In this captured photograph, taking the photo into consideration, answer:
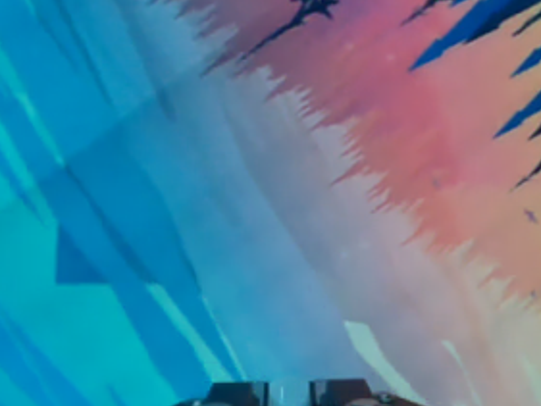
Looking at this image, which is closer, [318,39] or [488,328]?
[318,39]

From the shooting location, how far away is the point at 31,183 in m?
0.26

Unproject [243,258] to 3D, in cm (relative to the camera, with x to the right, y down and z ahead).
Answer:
(-0.9, 1.9, 30.1)

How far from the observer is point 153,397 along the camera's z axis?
30.3cm

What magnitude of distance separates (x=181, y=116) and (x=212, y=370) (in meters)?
0.09

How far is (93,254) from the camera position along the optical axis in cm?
27.9

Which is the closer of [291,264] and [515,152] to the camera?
[291,264]

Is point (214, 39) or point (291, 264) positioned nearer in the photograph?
point (214, 39)

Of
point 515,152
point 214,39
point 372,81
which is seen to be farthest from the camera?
point 515,152

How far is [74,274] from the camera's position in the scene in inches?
10.95

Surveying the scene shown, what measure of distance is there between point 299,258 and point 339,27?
0.270 feet

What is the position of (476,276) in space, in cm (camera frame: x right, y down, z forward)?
(8.2, 2.9, 34.4)

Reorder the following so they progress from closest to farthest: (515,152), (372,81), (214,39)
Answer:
(214,39) < (372,81) < (515,152)

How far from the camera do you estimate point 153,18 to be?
26.3 cm

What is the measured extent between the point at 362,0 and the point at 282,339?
124 millimetres

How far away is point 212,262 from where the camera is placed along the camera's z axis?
296mm

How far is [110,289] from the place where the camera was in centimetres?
28.5

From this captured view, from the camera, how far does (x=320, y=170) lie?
0.990 feet

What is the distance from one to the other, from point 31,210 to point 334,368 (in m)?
0.13

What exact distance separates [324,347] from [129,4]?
145 mm

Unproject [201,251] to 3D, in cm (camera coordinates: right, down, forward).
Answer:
(-2.3, 1.6, 29.3)

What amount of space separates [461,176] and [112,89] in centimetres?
13.7

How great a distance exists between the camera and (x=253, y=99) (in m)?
0.28
